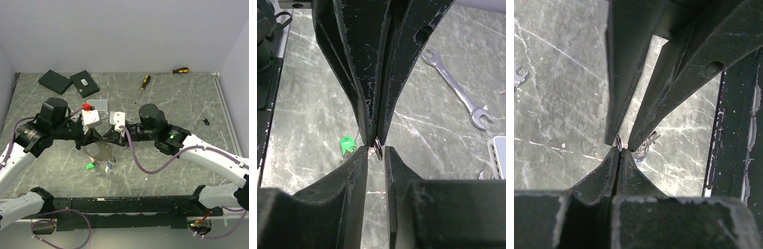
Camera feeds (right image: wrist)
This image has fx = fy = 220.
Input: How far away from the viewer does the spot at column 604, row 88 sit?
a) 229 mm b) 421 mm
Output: b)
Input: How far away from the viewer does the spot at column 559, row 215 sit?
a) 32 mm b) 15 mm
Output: a)
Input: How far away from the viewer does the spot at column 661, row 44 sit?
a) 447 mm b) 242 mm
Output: a)
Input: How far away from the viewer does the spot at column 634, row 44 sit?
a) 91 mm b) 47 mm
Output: a)
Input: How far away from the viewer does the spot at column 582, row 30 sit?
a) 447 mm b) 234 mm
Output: a)
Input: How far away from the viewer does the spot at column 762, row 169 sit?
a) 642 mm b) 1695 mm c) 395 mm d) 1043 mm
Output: c)
